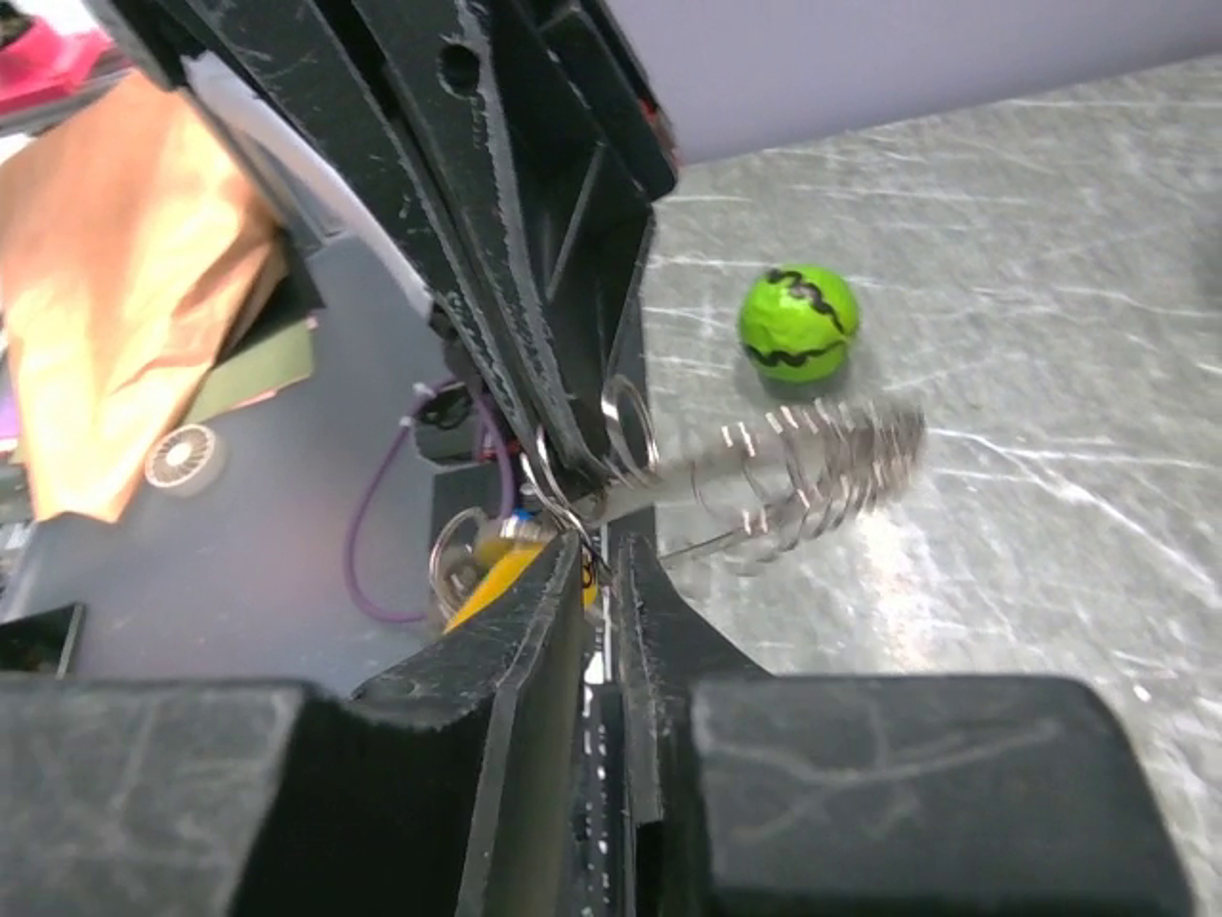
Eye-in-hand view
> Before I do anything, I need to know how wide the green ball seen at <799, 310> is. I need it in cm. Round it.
Approximately 8 cm.
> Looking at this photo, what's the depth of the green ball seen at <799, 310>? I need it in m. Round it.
It's 0.49 m away.
